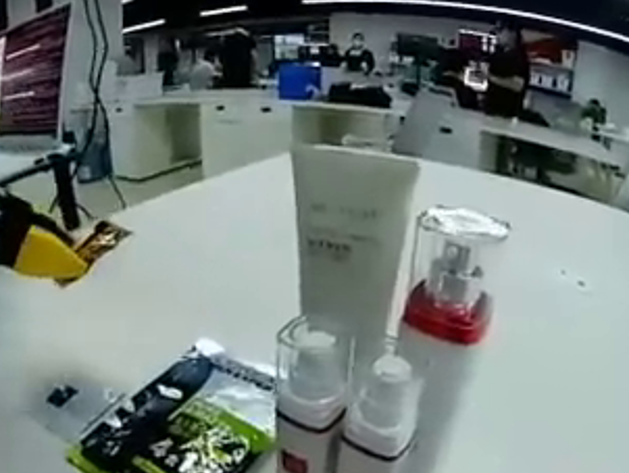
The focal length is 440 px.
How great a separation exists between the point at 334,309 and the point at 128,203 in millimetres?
3321

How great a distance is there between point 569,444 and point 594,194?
320.9 cm

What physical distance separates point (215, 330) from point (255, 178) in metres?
0.57

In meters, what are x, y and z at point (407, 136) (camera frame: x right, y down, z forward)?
(0.486, -0.537, 2.258)

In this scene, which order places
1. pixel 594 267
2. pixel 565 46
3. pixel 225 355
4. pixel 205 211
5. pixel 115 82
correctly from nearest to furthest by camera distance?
1. pixel 225 355
2. pixel 594 267
3. pixel 205 211
4. pixel 115 82
5. pixel 565 46

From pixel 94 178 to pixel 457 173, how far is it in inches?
139.69

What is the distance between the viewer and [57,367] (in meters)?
0.33

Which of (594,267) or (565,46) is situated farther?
(565,46)

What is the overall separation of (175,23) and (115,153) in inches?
106.91

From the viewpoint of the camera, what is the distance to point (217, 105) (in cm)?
299.0

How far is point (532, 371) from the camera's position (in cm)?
34.3

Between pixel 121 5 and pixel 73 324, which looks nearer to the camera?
pixel 73 324

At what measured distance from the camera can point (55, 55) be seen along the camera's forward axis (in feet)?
1.89

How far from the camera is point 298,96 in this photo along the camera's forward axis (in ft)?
9.59

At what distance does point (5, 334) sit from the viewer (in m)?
0.37

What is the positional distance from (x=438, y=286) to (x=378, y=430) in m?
0.07

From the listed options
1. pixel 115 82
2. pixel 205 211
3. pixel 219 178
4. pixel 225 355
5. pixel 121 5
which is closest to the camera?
pixel 225 355

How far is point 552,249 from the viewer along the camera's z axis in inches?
24.52

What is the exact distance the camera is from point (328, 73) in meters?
3.03

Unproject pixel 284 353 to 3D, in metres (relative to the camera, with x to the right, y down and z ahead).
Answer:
(-0.013, 0.049, 0.183)

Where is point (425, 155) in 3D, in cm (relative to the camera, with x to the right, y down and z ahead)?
(56.7, -42.8, 219.4)

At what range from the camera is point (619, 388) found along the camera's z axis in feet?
1.05

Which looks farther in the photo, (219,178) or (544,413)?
(219,178)
